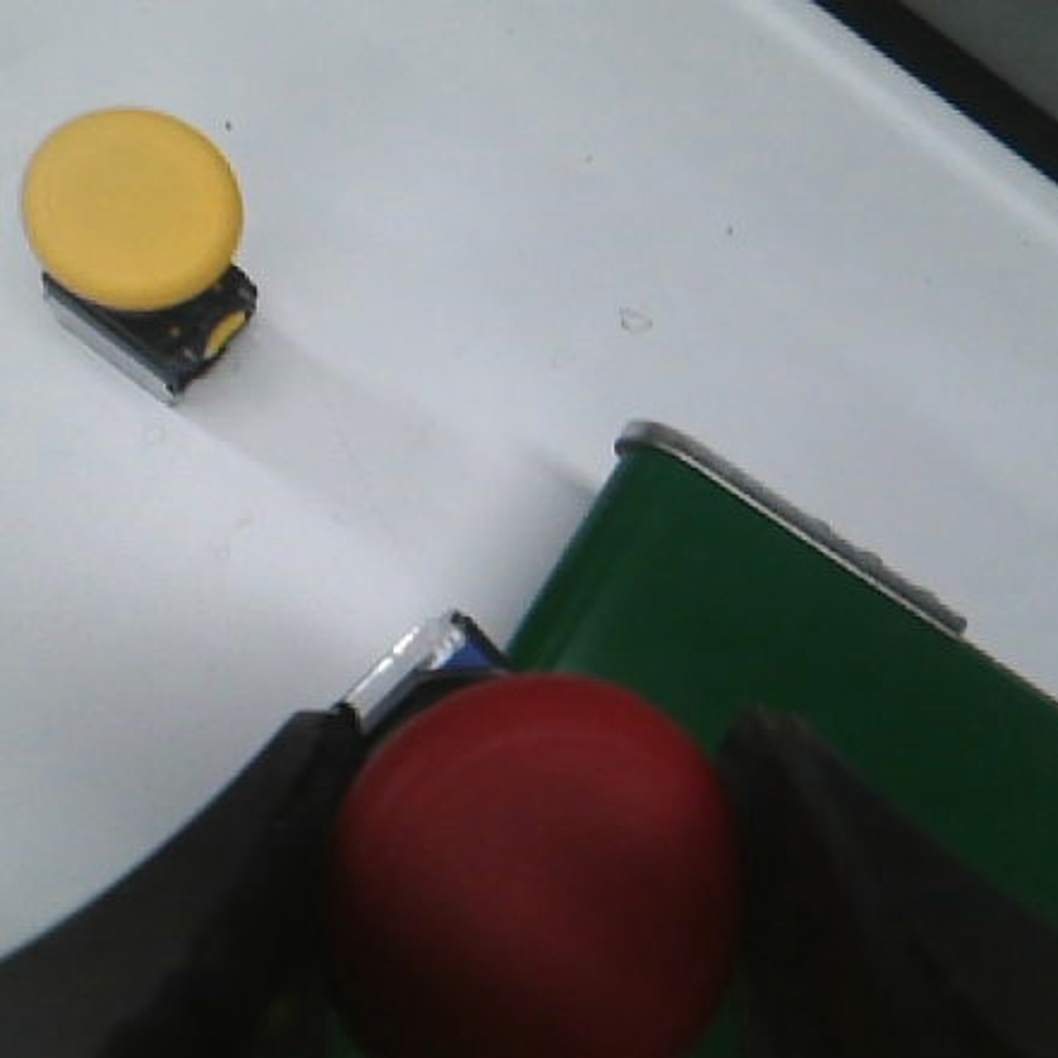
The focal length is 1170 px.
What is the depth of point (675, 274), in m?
0.322
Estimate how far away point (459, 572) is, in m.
0.294
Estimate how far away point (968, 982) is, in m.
0.072
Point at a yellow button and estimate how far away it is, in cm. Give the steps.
Position in the image: (130, 193)
Edge pixels: (131, 109), (131, 310)
Size in pixels = 310 - 109 = 201 px
Physical size ≈ 3.8 cm
Depth = focal length * physical size / size in pixels = 1170 * 3.8 / 201 = 22.1 cm
